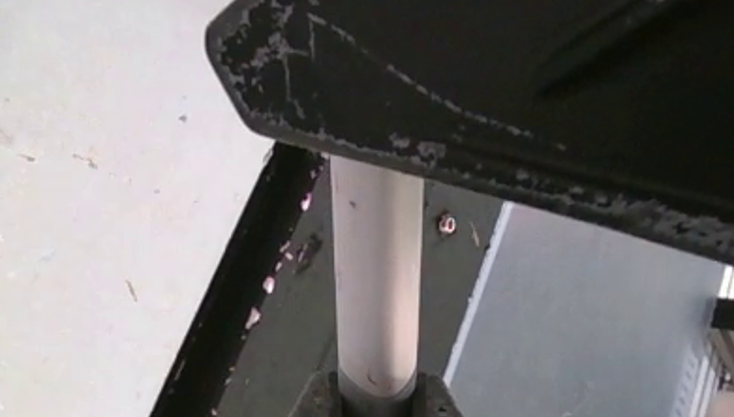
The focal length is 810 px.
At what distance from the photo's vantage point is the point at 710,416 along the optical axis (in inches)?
28.75

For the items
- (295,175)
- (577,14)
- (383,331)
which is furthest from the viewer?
(295,175)

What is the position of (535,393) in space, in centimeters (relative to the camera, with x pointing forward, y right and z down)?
(44.2, 9.5, 10.4)

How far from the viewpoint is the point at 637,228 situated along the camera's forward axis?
71 millimetres

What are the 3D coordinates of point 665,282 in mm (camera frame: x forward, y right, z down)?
(599, 226, 57)

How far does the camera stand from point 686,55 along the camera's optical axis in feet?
0.223

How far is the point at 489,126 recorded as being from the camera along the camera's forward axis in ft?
0.252

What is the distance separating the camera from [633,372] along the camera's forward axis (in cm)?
56.0

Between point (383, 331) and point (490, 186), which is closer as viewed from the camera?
point (490, 186)

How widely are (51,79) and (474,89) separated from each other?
0.556 feet

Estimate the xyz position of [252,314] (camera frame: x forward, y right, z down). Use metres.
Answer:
(0.274, -0.039, 0.037)

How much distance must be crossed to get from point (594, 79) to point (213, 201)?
20.1cm

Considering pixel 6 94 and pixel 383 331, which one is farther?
pixel 6 94

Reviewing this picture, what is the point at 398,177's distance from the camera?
0.342 feet

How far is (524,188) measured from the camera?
0.076 metres

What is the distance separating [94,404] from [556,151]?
0.192 metres

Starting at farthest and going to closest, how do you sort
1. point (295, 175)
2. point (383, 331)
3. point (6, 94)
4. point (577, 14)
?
point (295, 175) → point (6, 94) → point (383, 331) → point (577, 14)

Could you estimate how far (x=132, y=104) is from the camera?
0.776ft

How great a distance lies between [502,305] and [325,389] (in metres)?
0.290

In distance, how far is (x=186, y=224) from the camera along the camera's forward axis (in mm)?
253

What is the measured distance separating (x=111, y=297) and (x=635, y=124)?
0.630 feet
